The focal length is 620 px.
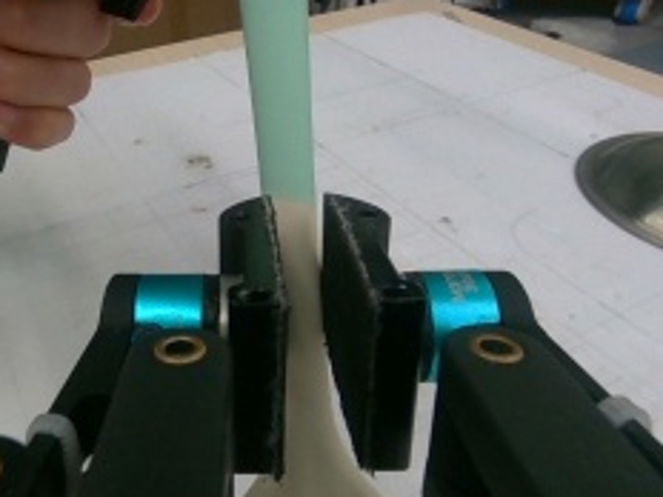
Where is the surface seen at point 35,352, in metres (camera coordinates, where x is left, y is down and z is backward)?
(0.128, 0.046, -0.254)

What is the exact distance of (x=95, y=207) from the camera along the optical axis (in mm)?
344

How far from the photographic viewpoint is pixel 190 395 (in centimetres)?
6.0

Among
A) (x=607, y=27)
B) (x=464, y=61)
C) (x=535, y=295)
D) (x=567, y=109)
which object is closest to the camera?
(x=535, y=295)

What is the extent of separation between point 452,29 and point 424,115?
0.200m

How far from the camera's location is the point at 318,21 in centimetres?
64.7

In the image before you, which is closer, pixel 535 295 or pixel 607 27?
pixel 535 295

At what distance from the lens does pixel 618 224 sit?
0.356 metres

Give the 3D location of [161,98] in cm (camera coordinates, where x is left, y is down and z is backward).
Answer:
(13.2, -11.7, -46.7)

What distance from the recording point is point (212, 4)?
1839mm

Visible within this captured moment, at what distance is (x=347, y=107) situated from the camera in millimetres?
464

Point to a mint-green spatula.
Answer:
(278, 101)

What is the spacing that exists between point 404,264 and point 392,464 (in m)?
0.236

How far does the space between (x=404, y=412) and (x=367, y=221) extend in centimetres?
3.0

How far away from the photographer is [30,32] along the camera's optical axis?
17.0 centimetres

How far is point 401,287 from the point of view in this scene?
3.17 inches

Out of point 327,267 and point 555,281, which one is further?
point 555,281

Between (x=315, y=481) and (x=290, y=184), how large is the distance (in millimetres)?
50
